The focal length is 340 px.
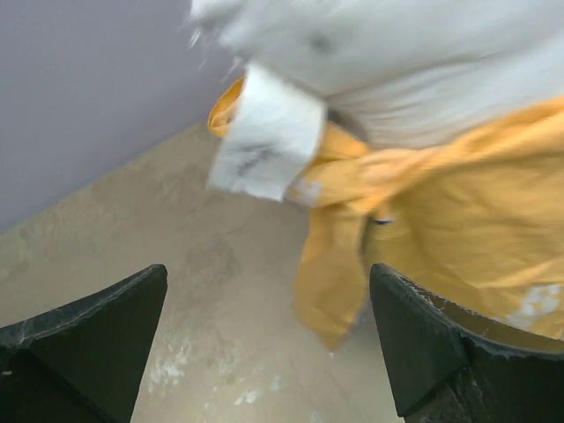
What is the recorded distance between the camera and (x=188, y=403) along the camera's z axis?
455 millimetres

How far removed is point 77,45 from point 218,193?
287 millimetres

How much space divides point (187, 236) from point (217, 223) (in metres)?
0.053

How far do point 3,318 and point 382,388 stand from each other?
21.64 inches

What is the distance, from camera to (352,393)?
473 millimetres

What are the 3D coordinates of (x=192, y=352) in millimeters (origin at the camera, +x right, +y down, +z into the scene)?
(-133, 195, 484)

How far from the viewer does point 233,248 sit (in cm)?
55.6

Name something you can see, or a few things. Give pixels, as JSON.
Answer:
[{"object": "pillowcase", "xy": [458, 203]}, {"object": "white tag", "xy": [264, 137]}]

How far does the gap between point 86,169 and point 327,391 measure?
51.8cm

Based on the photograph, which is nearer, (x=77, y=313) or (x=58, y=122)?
(x=77, y=313)

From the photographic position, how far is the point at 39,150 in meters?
0.493

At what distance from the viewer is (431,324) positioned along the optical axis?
0.088m

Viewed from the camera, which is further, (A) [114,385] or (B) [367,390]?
(B) [367,390]

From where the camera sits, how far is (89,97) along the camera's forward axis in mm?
486

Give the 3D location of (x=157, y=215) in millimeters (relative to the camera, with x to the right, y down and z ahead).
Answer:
(-217, 2, 575)

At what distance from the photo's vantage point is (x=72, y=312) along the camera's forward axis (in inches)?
3.56

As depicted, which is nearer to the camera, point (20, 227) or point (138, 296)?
point (138, 296)

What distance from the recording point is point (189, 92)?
0.603 m
